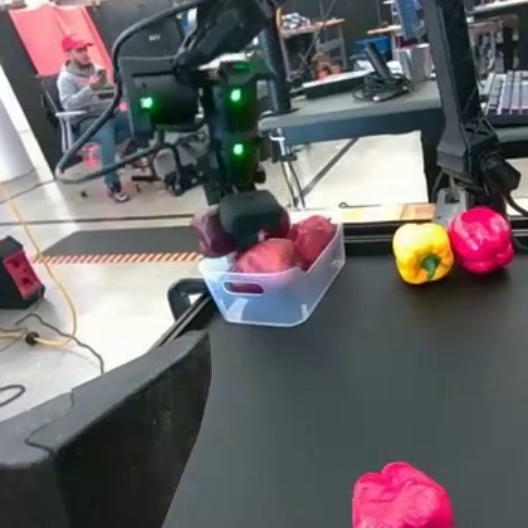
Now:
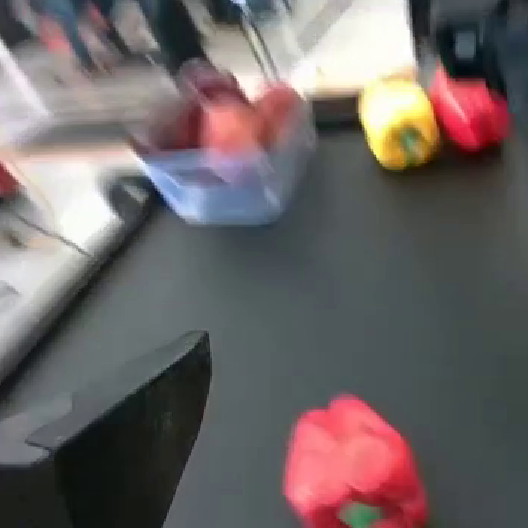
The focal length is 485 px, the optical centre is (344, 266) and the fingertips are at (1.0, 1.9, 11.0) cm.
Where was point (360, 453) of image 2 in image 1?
[411, 499]
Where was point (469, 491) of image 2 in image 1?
out of view
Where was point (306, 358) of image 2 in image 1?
[351, 437]
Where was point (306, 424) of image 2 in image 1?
[364, 482]
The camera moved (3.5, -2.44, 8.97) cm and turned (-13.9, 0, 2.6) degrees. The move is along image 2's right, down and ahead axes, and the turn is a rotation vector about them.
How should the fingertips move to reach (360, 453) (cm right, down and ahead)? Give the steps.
Same point in image 1: (411, 499)
Lens distortion: small
With the camera's turn undone = (411, 499) rotated by (13.9, 0, -2.6) degrees = (413, 364)
Parallax in y = 364 − 453 = -89 px
Pixels from centre = 364 − 266 = 98 px
Depth = (focal length × move down − pixels from centre × move ahead) / parallax = (485 × (-2.44) − 98 × 8.97) / (-89) = (-1183.4 − 879.06) / (-89) = -2062.46 / (-89) = 23.2 cm
Right of the camera = (x − centre x) × depth / focal length = (360 − 344) × 23.2 / 485 = 0.8 cm
Down from the camera = (y − centre y) × depth / focal length = (453 − 266) × 23.2 / 485 = 8.9 cm
From the fingertips = (right, down, depth) − fingertips = (0.8, 8.9, 23.2) − (1.0, 1.9, 11.0) = (-0.2, 7.0, 12.2) cm
Would closing now pinch that exact spot? no
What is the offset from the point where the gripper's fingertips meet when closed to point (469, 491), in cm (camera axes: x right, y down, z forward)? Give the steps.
Same point in image 1: out of view, so can't triangulate
Depth ≈ 27.0 cm
Right of the camera = (x − centre x) × depth / focal length = (469 − 344) × 27.0 / 485 = 7.0 cm
Down from the camera = (y − centre y) × depth / focal length = (491 − 266) × 27.0 / 485 = 12.5 cm
From the fingertips = (right, down, depth) − fingertips = (7.0, 12.5, 27.0) − (1.0, 1.9, 11.0) = (6.0, 10.6, 16.0) cm
Would closing now pinch that exact spot? no
